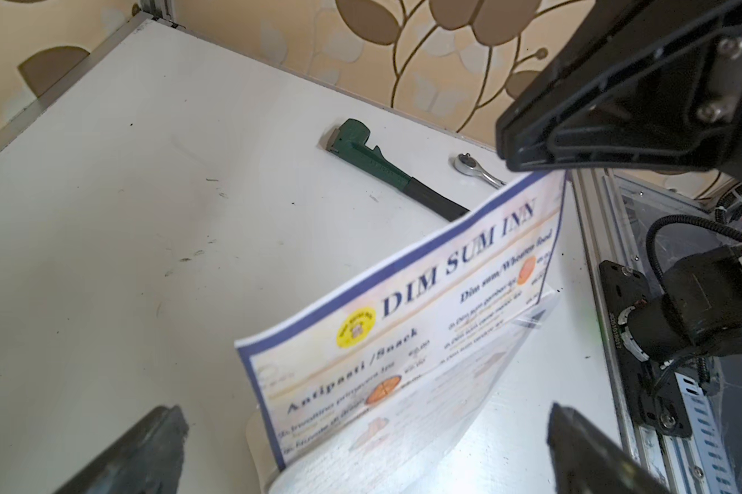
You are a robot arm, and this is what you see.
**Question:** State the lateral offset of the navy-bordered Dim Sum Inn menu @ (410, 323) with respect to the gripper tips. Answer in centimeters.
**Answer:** 2 centimetres to the right.

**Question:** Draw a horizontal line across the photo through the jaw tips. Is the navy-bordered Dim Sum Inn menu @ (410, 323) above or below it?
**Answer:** Above.

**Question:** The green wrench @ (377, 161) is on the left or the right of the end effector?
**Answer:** Right.

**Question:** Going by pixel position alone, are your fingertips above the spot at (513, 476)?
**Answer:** Yes.

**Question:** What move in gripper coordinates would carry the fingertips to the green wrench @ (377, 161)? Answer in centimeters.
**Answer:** 2 centimetres to the right; 8 centimetres down; 41 centimetres forward.

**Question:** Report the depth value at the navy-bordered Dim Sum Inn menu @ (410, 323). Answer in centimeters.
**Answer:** 14 centimetres.

